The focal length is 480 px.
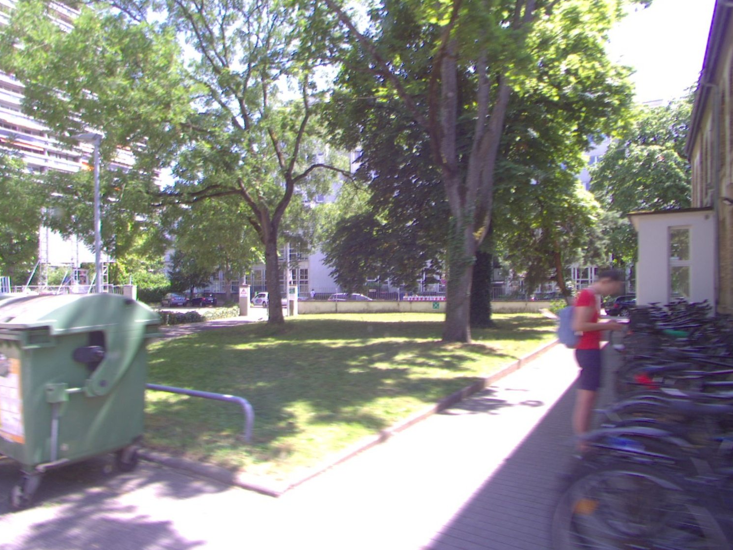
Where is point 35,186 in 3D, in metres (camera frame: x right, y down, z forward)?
(-8.54, -2.19, 12.22)

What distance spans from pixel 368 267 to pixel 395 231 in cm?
176

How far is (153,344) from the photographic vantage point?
4.01m

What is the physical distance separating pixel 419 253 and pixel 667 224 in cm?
813

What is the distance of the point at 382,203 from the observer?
701 inches

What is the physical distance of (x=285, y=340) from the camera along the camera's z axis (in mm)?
12941

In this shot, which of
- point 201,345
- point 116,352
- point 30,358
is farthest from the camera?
point 201,345

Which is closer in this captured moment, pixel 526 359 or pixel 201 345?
pixel 526 359

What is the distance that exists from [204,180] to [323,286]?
141 ft

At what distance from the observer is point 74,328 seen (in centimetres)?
341

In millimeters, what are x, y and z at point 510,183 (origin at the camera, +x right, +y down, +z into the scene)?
(4252, -2601, 14354)

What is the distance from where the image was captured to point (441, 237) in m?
16.1

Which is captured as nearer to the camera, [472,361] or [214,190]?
[472,361]

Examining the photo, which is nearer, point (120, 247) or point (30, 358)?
point (30, 358)

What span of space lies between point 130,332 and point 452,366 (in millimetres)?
5947

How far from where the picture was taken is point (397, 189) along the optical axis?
18455 mm

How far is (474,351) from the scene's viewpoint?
1025cm

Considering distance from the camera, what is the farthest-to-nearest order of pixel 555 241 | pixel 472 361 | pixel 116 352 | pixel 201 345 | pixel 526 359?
pixel 555 241 → pixel 201 345 → pixel 526 359 → pixel 472 361 → pixel 116 352

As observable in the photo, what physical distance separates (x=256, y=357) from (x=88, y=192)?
845 centimetres

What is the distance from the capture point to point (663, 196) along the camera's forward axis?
34364 mm

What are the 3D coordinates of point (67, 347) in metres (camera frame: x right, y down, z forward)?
(-2.18, 0.51, 3.42)

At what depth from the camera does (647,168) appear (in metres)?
31.6

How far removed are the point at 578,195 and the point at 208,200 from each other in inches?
559
